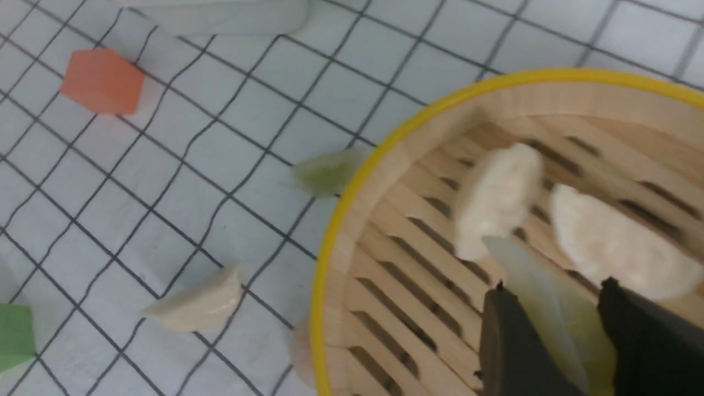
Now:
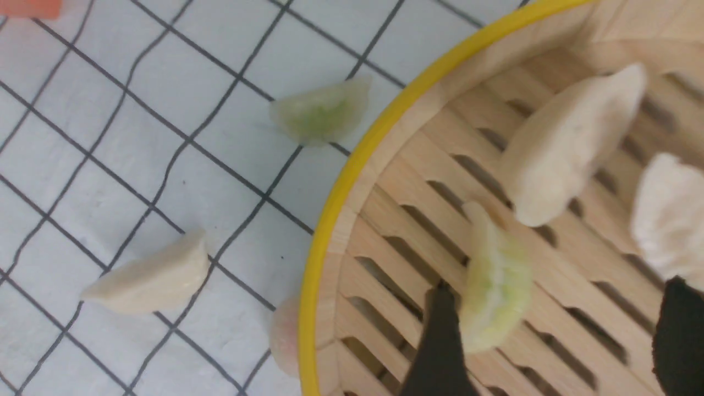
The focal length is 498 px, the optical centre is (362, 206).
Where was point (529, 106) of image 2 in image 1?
[474, 162]
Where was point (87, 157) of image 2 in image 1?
[149, 211]
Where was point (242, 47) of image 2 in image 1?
[269, 130]
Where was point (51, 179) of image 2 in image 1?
[120, 230]
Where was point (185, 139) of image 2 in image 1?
[226, 195]
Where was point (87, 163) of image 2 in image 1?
[149, 215]
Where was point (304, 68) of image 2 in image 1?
[318, 140]
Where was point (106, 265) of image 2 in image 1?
[160, 296]
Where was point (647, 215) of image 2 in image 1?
[564, 232]
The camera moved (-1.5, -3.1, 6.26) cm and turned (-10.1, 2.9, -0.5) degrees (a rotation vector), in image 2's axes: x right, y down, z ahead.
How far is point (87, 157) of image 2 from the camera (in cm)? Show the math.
Match in image 1: (149, 211)
Lens distortion: small
Corrected for the turn = (149, 211) rotated by (10.1, -2.9, 0.5) degrees = (115, 119)
Shift in y = 119 − 157 = -38 px
Pixels from centre = 119 − 206 = -87 px
Depth = (focal length × move down − pixels from centre × move ahead) / shift = (498 × (-3.1) − (-87) × 6.26) / (-38) = (-1543.8 − (-544.62)) / (-38) = -999.18 / (-38) = 26.3 cm
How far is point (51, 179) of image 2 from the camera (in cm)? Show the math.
Match in image 1: (120, 230)
Lens distortion: small
Corrected for the turn = (120, 230) rotated by (10.1, -2.9, 0.5) degrees = (86, 139)
Shift in y = 139 − 179 = -40 px
Pixels from centre = 139 − 206 = -67 px
Depth = (focal length × move down − pixels from centre × move ahead) / shift = (498 × (-3.1) − (-67) × 6.26) / (-40) = (-1543.8 − (-419.42)) / (-40) = -1124.38 / (-40) = 28.1 cm
